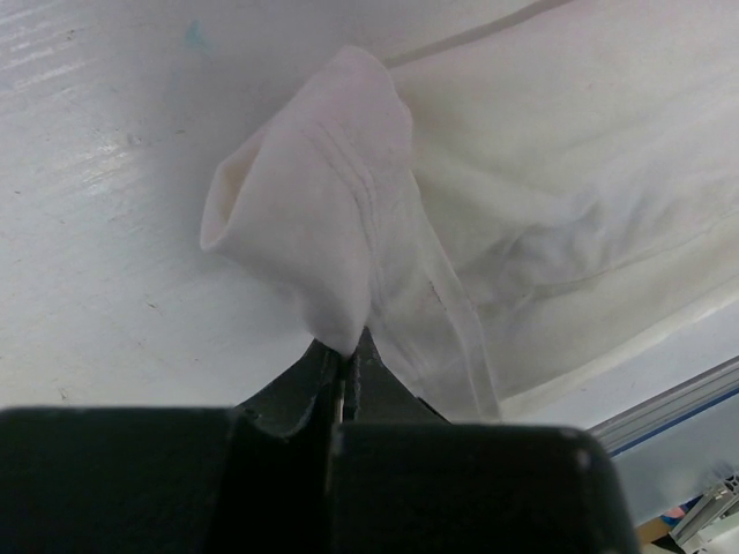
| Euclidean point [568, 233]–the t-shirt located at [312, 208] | 4.4 inches |
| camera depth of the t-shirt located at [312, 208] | 4.6 inches |
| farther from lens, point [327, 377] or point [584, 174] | Point [584, 174] |
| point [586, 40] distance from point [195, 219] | 4.9 inches |
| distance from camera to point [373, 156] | 4.8 inches |
